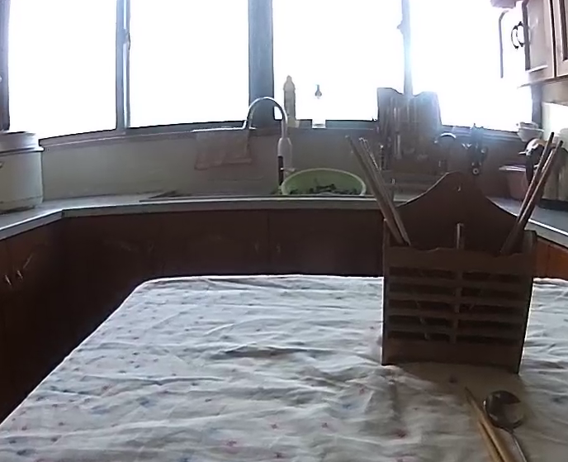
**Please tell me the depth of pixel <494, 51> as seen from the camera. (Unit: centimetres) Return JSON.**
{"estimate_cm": 208.2}

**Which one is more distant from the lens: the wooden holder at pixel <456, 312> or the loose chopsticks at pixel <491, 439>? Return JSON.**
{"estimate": "wooden holder"}

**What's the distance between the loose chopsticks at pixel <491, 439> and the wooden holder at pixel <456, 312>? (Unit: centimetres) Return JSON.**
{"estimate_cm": 14.9}

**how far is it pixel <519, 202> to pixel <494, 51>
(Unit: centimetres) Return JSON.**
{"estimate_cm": 74.3}

